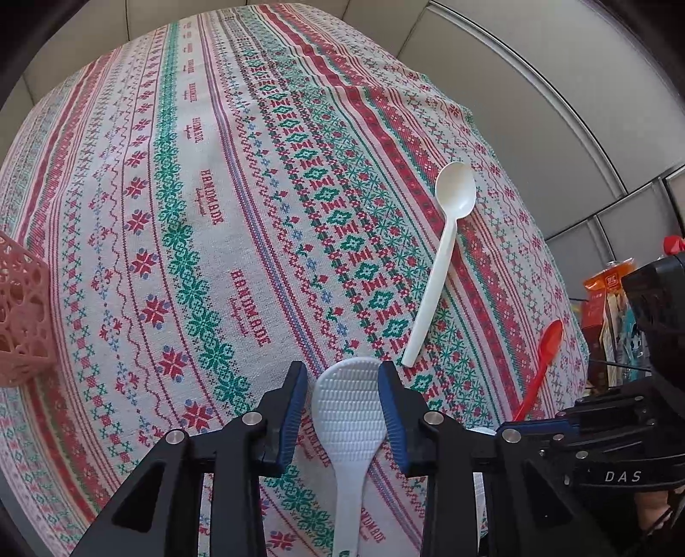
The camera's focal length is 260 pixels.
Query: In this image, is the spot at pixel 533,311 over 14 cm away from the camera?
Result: Yep.
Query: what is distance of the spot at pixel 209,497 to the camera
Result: 9.6 cm.
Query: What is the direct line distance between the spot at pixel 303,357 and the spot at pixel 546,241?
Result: 69.6 cm.
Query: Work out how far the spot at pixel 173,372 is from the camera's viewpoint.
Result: 10.8 cm.
